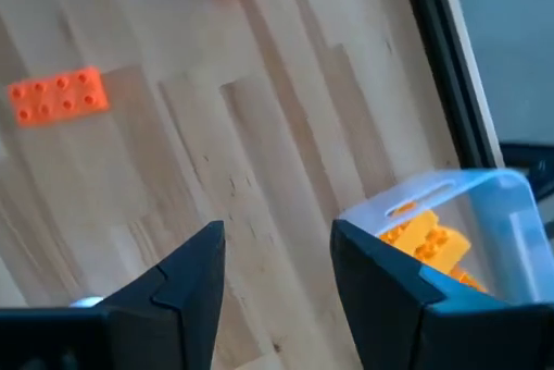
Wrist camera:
Q1. which way in the cam pic up or down so the jaws face the orange block @ (62, 97)
[1] down
[2] up
A1. 2

Q2. Looking at the image, is the orange block @ (62, 97) situated on the gripper's left or right?
[1] right
[2] left
A2. 2

Q3. What forward advance puts the fingertips level with the orange block @ (62, 97)?
[1] 8.1 cm
[2] 24.6 cm
[3] 17.0 cm
[4] 11.8 cm
A3. 3

